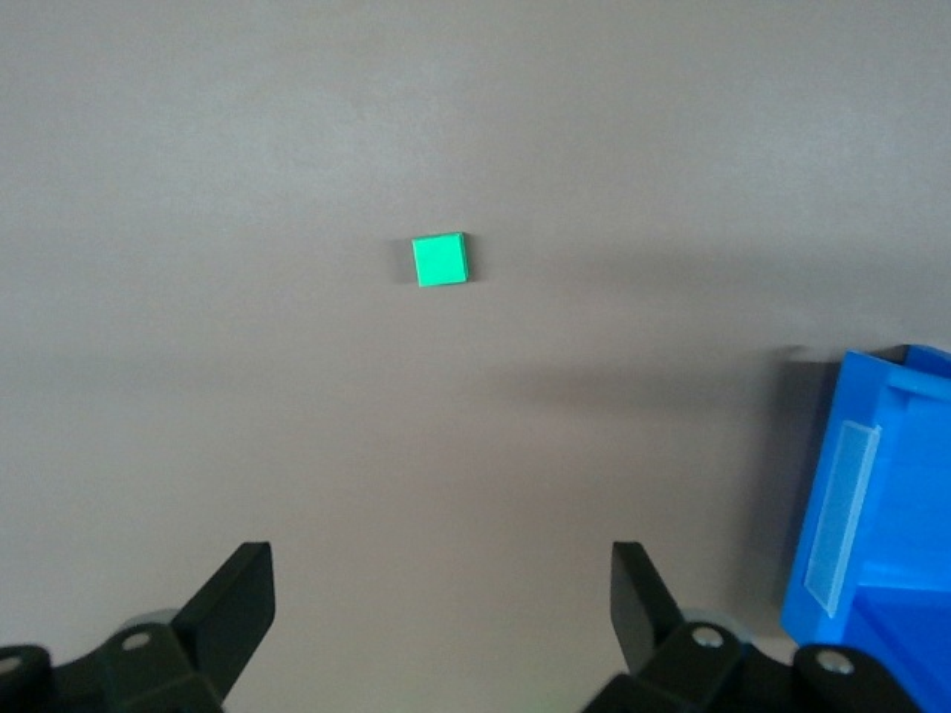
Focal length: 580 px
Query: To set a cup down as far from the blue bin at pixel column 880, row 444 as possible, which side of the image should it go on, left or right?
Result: left
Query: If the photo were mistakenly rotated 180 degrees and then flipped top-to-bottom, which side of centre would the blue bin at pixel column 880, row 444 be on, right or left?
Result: left
